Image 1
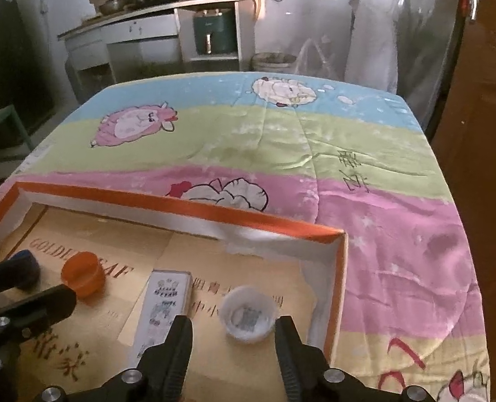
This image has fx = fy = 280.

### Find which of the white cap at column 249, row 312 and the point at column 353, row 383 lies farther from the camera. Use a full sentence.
Between the white cap at column 249, row 312 and the point at column 353, row 383, the object deeper in the scene is the white cap at column 249, row 312.

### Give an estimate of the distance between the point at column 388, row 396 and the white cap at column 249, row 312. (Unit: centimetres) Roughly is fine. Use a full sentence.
Between the point at column 388, row 396 and the white cap at column 249, row 312, the distance is 9 centimetres.

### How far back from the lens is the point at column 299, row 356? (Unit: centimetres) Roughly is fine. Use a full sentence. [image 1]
The camera sees the point at column 299, row 356 at a depth of 8 centimetres.

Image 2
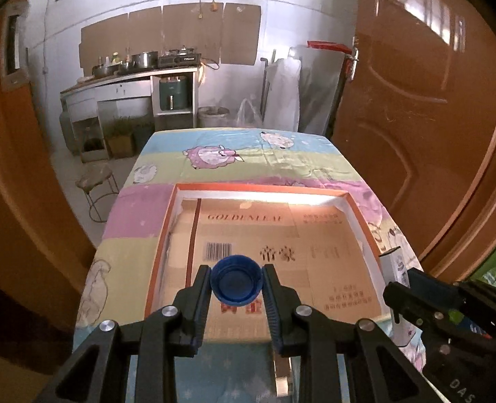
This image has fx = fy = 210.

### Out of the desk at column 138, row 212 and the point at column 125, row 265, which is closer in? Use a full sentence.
In the comparison between the desk at column 138, row 212 and the point at column 125, row 265, the closer to the camera is the point at column 125, row 265.

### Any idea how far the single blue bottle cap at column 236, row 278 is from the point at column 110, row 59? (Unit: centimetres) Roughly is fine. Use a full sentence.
A string stretched from the single blue bottle cap at column 236, row 278 to the point at column 110, row 59 would measure 228 centimetres.

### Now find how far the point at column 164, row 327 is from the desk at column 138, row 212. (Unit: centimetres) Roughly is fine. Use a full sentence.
The point at column 164, row 327 lies at a distance from the desk at column 138, row 212 of about 28 centimetres.

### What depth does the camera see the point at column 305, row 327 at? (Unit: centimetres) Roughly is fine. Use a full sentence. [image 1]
From the lens, the point at column 305, row 327 is about 14 centimetres away.

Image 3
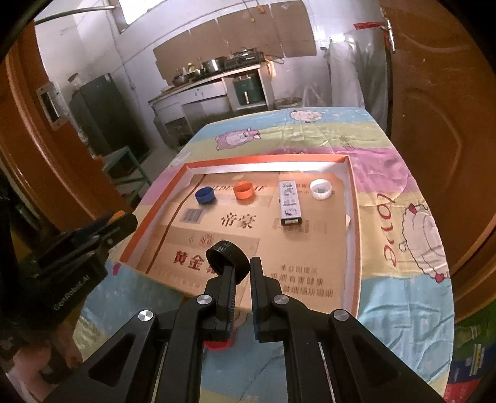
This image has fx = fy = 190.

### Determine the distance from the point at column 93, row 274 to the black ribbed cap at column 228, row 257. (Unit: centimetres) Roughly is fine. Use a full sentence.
In the real scene, the point at column 93, row 274 and the black ribbed cap at column 228, row 257 are separated by 9 centimetres, point to point.

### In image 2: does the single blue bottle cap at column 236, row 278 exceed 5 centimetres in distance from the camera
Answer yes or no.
yes

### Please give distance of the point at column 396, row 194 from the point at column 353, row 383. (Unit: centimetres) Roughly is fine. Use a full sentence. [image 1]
The segment joining the point at column 396, row 194 and the point at column 353, row 383 has a length of 19 centimetres.

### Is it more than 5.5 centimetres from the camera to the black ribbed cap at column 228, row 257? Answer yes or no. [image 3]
yes

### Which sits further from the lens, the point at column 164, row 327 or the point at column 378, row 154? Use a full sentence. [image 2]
Of the point at column 378, row 154 and the point at column 164, row 327, the one farther from the camera is the point at column 378, row 154.

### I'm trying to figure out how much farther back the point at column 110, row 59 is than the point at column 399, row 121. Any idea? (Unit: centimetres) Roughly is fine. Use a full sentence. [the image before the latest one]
The point at column 110, row 59 sits deeper in the scene than the point at column 399, row 121, by 77 centimetres.

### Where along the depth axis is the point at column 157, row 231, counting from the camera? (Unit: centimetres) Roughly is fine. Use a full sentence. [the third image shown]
The depth at the point at column 157, row 231 is 29 centimetres.

